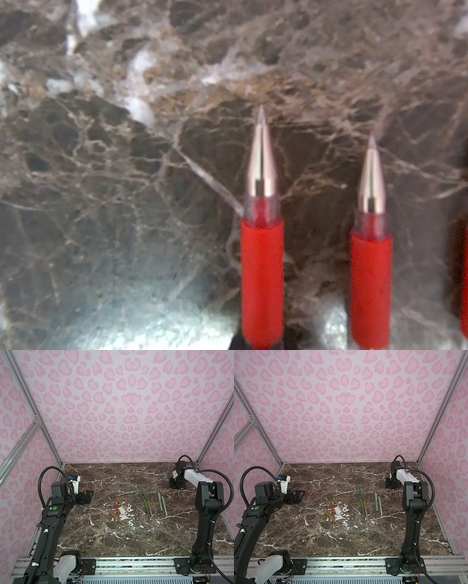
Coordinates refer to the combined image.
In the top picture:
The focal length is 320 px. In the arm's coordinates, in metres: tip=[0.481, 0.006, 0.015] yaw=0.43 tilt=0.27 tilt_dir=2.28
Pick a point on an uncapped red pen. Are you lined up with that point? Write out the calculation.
Uncapped red pen: at (262, 277)
Spot straight below the gripper: (255, 325)
Error right in the image ~ 0.002 m
Error up in the image ~ 0.021 m
Image right, in the arm's axes = (cos(yaw), sin(yaw)) = (cos(0.43), sin(0.43)) = (0.909, 0.417)
Image up, in the arm's axes = (-sin(yaw), cos(yaw)) = (-0.417, 0.909)
Move = error right * image right + error up * image up = 0.002 * (0.909, 0.417) + 0.021 * (-0.417, 0.909) = (-0.007, 0.020) m
Target = tip + move = (0.481, 0.006) + (-0.007, 0.020) = (0.474, 0.026) m
Length of the move = sqrt((-0.007)**2 + 0.020**2) = 0.021 m
Lined up (within 0.02 m)? 0.021 >= 0.02, so no
